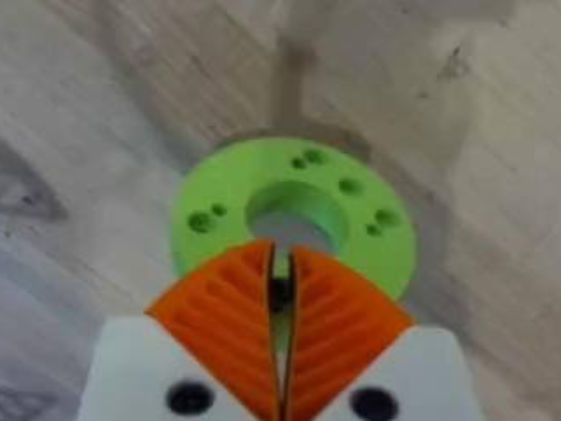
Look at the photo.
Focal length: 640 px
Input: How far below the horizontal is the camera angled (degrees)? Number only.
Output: 68
